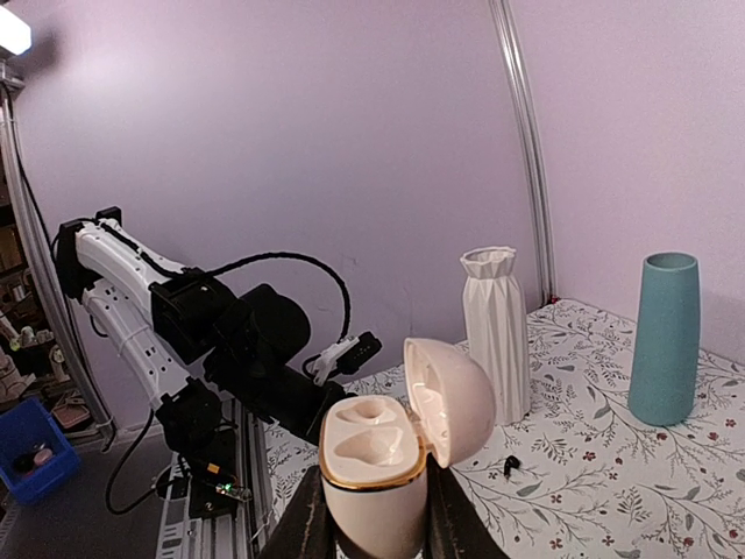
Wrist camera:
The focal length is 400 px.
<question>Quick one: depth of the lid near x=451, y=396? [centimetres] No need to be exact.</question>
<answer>8</answer>
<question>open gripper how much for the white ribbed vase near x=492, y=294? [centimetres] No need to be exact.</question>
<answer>7</answer>
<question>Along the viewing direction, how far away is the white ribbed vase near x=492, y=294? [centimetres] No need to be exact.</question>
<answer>46</answer>
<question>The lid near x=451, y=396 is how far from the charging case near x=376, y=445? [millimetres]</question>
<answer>19</answer>
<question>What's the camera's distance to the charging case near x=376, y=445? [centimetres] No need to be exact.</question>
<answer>8</answer>
